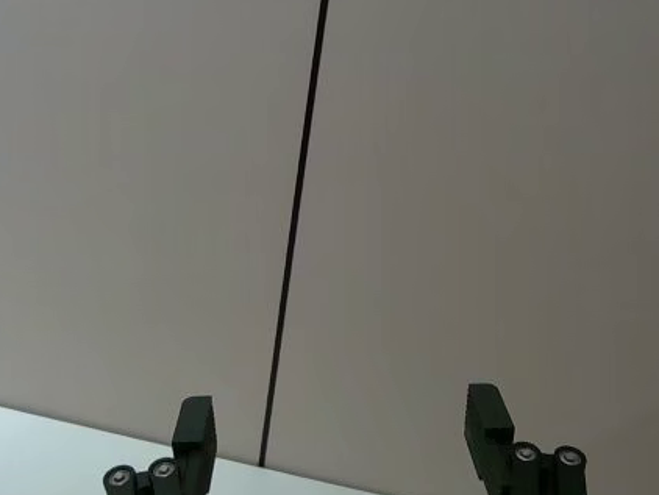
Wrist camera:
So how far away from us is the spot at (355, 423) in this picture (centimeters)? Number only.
41.7
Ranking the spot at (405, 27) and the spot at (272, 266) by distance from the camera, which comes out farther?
spot at (272, 266)
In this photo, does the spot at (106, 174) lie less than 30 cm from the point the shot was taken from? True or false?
False.
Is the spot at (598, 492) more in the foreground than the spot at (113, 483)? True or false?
False.
